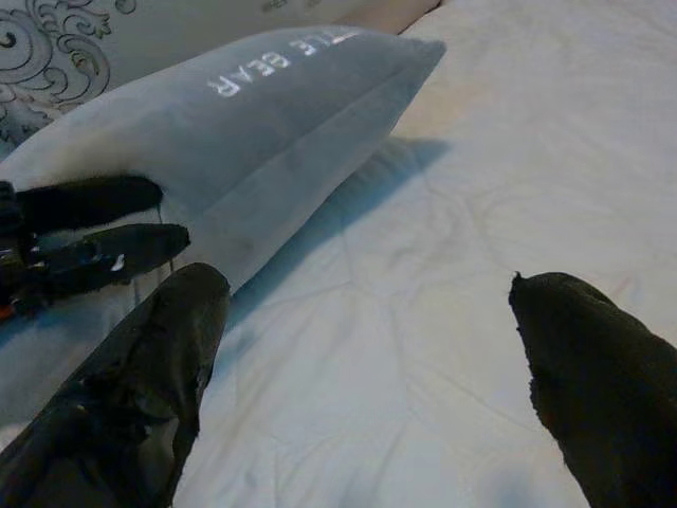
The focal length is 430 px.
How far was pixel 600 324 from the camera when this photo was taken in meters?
0.075

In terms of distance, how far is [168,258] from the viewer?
0.236 m

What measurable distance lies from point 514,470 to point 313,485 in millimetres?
111

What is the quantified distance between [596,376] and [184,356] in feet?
0.231

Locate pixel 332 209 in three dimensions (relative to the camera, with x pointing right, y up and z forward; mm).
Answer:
(-5, 38, 412)

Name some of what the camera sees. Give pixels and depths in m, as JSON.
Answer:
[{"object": "pillow", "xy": [286, 126], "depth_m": 0.307}]

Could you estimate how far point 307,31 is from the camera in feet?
1.137

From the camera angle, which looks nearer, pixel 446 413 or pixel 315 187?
pixel 446 413

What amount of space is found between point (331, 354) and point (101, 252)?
160 millimetres

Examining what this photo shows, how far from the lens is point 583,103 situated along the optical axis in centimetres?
44.6

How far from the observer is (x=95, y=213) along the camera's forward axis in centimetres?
24.2

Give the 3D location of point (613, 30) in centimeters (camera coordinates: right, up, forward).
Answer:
(35.0, 27.7, 54.1)

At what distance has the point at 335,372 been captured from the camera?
0.287 meters

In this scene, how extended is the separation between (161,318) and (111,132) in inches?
8.90

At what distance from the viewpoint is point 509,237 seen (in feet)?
1.112

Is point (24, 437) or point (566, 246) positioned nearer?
point (24, 437)

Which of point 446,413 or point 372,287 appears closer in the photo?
point 446,413

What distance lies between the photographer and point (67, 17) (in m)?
0.386
